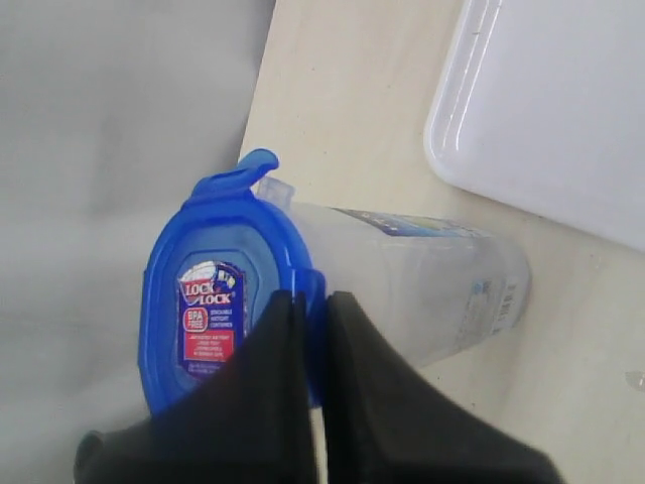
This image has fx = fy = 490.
Question: Which is closer to the camera if you compare the point at (638,279) and the point at (40,59)?
1. the point at (638,279)
2. the point at (40,59)
Answer: 1.

Question: Which is closer to the camera if you compare the point at (579,213) and the point at (162,198)?
1. the point at (162,198)
2. the point at (579,213)
Answer: 2.

Question: Which is closer to the camera if you compare the point at (150,114) and the point at (489,329)?
1. the point at (150,114)
2. the point at (489,329)
Answer: 2.

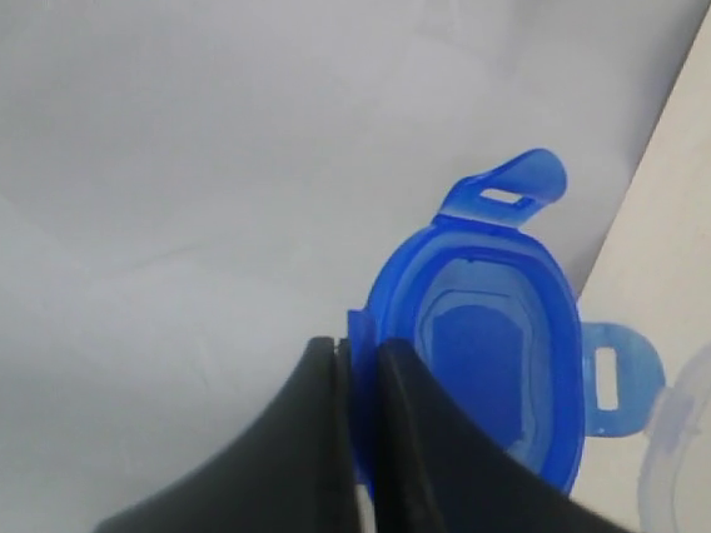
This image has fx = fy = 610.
Question: Which is closer to the camera if you compare the point at (568,249) and the point at (117,43)?
1. the point at (117,43)
2. the point at (568,249)
Answer: 1.

